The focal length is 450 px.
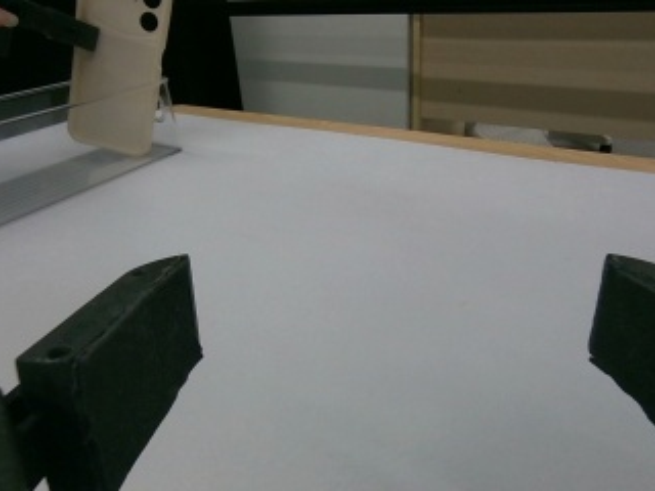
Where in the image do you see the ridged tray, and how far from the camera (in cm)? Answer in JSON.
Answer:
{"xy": [35, 189], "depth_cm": 39.6}

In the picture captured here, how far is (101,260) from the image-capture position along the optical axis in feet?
0.98

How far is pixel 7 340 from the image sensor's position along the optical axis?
0.24 metres

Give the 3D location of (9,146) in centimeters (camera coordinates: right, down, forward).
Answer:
(-25.5, -8.0, 37.3)

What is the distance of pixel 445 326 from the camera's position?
22.0 centimetres

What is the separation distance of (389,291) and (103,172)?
312 mm

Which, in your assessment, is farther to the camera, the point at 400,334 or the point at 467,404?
the point at 400,334

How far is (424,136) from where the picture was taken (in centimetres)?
52.1

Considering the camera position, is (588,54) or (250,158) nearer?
(250,158)

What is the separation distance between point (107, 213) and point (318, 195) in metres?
0.17

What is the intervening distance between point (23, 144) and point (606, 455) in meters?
0.45

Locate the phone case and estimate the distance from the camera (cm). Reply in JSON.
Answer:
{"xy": [115, 86], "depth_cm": 44.6}

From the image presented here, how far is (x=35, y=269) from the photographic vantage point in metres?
0.30

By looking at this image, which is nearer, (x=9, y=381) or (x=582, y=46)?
(x=9, y=381)

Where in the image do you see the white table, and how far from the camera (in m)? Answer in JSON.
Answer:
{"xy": [414, 266], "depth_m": 0.264}

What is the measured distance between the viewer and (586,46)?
116.6cm

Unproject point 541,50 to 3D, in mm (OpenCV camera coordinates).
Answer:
(614, -560, 1230)

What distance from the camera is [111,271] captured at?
290mm

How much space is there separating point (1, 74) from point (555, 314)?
1.21 m

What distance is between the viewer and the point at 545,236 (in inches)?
11.01
